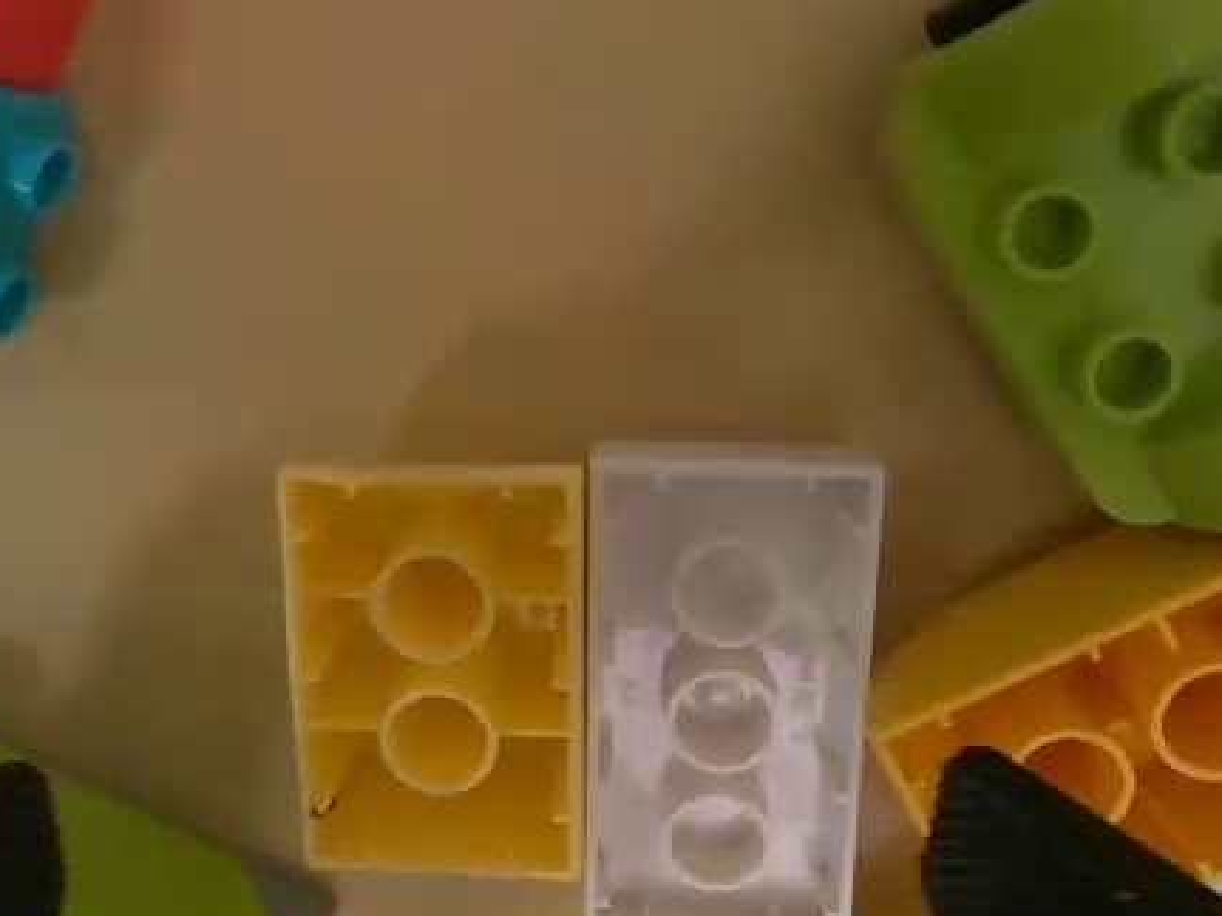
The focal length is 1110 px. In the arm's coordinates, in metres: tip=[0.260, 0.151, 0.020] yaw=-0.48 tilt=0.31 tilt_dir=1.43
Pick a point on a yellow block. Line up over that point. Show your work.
Yellow block: pixel (358, 704)
Where the gripper would land: (526, 675)
Error right in the image ≈ -0.020 m
Error up in the image ≈ -0.003 m
Image right, in the arm's axes = (cos(yaw), sin(yaw)) = (cos(-0.48), sin(-0.48)) = (0.887, -0.462)
Image up, in the arm's axes = (-sin(yaw), cos(yaw)) = (0.462, 0.887)
Move = error right * image right + error up * image up = -0.020 * (0.887, -0.462) + (-0.003) * (0.462, 0.887) = (-0.019, 0.007) m
New position = tip + move = (0.260, 0.151) + (-0.019, 0.007) = (0.241, 0.158) m
Length of the move = sqrt((-0.019)^2 + 0.007^2) = 0.02025 m
Already lined up (within 0.02 m)? 0.02025 >= 0.02, so no
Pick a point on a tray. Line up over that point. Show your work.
Tray: pixel (525, 66)
Where the gripper would land: (526, 675)
Error right in the image ≈ -0.001 m
Error up in the image ≈ 0.068 m
Image right, in the arm's axes = (cos(yaw), sin(yaw)) = (cos(-0.48), sin(-0.48)) = (0.887, -0.462)
Image up, in the arm's axes = (-sin(yaw), cos(yaw)) = (0.462, 0.887)
Move = error right * image right + error up * image up = -0.001 * (0.887, -0.462) + 0.068 * (0.462, 0.887) = (0.031, 0.061) m
New position = tip + move = (0.260, 0.151) + (0.031, 0.061) = (0.291, 0.212) m
Length of the move = sqrt(0.031^2 + 0.061^2) = 0.068 m
Already lined up (within 0.02 m)? 0.068 >= 0.02, so no
